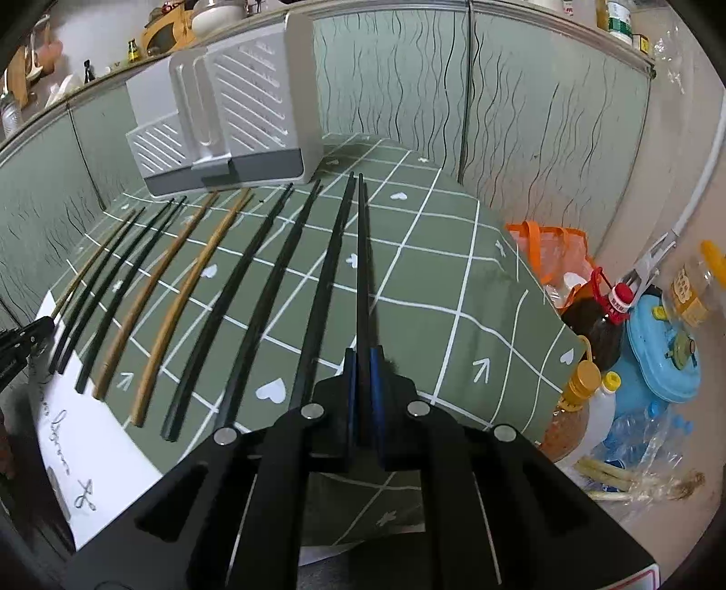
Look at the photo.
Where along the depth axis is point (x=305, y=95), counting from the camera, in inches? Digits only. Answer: 8.7
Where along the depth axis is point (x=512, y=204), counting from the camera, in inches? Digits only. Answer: 23.1
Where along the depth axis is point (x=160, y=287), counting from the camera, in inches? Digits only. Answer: 7.0
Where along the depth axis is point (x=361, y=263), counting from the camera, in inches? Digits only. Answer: 7.1
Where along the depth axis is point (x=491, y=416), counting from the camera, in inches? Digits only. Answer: 5.2
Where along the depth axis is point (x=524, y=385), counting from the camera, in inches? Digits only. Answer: 6.0
